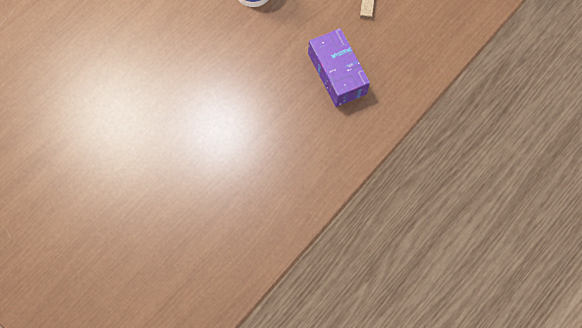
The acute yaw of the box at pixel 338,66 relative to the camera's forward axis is 28 degrees.
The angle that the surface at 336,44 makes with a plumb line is 90 degrees.
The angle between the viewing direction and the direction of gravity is 19 degrees.
